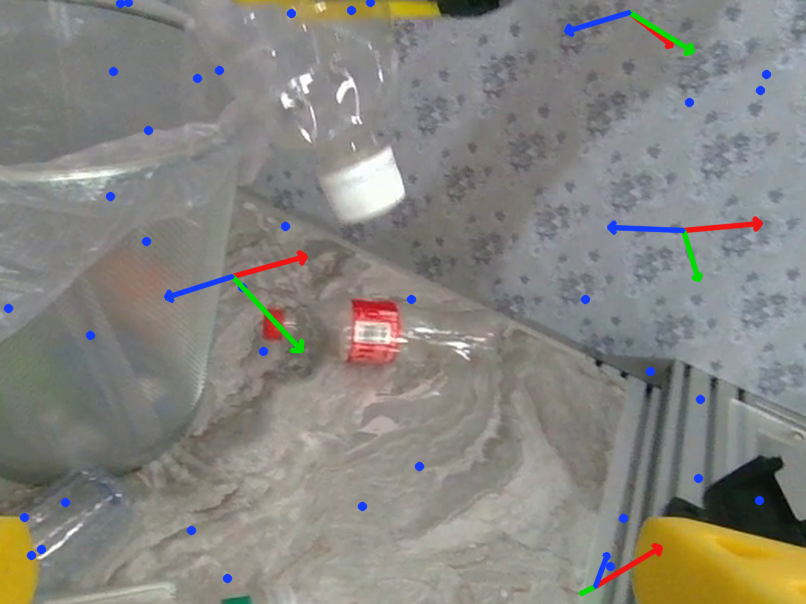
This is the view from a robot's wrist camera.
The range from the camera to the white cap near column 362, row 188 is 9.1 in.
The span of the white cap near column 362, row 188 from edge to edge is 1.2 in.
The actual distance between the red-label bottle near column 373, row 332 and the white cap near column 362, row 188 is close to 13.2 in.
